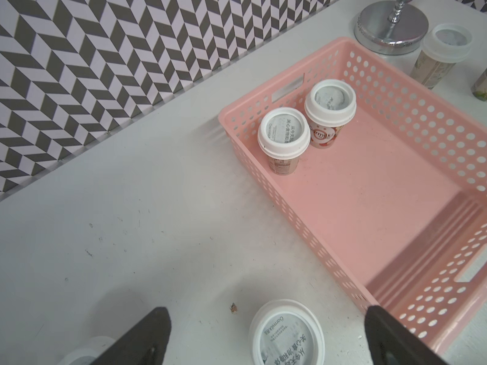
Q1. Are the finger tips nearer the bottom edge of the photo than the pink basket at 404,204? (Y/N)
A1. Y.

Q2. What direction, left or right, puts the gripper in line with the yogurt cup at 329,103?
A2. The yogurt cup at 329,103? right.

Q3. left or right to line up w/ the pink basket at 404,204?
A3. Right, as far as I can tell.

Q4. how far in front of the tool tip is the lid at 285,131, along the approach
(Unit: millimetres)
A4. The lid at 285,131 is 226 mm ahead.

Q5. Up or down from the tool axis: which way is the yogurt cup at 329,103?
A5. Shift up.

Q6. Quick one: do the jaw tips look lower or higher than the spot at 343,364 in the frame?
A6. The jaw tips are higher in the frame.

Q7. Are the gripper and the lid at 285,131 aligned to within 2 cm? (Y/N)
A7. N

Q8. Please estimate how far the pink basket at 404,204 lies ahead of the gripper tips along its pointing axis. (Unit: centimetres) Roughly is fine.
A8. 20 cm.

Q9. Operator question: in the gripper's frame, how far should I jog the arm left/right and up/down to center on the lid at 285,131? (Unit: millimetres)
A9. It's 42 mm right and 33 mm up in the gripper's frame.

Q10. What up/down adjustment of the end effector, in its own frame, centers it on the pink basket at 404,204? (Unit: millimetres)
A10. Go 62 mm down.

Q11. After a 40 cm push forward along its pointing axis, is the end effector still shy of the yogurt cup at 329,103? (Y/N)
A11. N

